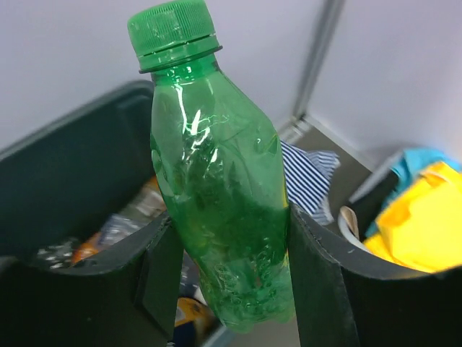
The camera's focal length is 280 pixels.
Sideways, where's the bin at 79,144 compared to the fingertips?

Around 0.181 m left.

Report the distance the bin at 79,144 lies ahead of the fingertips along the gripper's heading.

Looks like 0.150 m.

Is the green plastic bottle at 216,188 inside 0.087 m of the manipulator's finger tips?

yes

